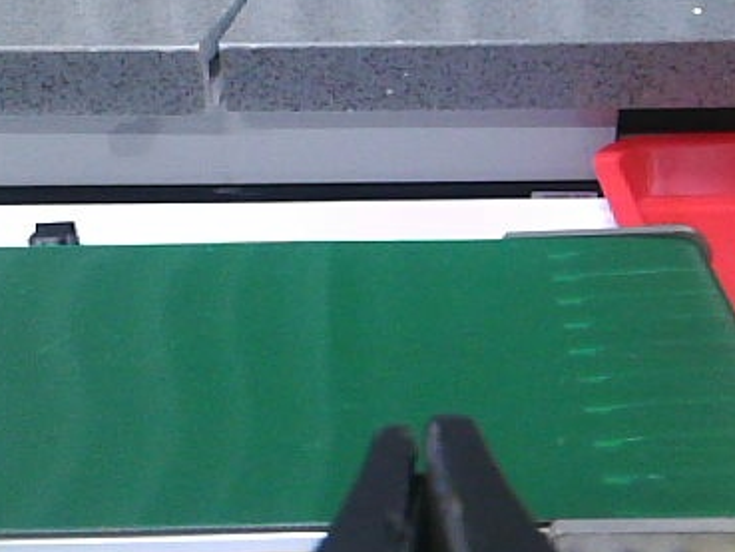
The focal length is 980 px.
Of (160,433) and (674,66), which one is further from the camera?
(674,66)

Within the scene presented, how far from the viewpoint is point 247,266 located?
1.212 feet

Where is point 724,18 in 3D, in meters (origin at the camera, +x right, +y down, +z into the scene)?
(0.194, -0.140, 0.523)

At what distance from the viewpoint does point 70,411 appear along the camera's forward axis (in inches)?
11.93

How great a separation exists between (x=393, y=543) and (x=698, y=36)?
1.549 ft

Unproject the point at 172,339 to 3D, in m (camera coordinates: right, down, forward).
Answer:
(-0.065, 0.021, 0.332)

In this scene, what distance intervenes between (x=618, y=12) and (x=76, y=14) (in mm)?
311

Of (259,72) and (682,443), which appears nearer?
(682,443)

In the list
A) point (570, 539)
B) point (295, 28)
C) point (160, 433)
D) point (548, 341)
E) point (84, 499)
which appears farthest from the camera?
point (295, 28)

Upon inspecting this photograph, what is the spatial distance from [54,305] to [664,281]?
0.216 metres

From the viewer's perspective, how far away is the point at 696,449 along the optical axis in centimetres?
27.2

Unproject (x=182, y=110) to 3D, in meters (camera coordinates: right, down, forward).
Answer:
(-0.099, -0.089, 0.530)

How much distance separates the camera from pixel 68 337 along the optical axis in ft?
1.103

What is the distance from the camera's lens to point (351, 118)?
54.8 cm

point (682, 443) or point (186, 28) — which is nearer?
point (682, 443)

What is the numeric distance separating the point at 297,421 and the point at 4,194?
0.366 m

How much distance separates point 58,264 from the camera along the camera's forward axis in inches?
14.86

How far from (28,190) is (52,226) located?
0.251ft

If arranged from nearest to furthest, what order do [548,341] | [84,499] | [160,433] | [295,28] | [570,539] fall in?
[570,539] → [84,499] → [160,433] → [548,341] → [295,28]

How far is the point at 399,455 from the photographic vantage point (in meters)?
0.103

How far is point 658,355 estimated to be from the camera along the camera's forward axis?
31.0 centimetres

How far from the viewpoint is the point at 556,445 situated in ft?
0.910

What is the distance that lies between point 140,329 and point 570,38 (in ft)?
0.942
